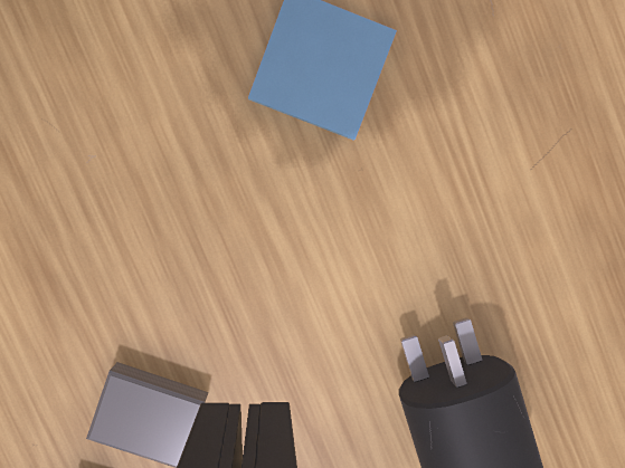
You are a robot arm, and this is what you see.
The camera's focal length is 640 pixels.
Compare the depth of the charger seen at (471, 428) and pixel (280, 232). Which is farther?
pixel (280, 232)

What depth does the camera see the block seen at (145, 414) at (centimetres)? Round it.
25

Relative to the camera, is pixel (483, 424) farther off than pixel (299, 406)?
No

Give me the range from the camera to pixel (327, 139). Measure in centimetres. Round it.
26

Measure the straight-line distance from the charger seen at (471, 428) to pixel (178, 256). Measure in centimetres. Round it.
13

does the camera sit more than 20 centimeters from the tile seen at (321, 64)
Yes

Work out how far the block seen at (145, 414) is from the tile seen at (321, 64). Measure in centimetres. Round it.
15

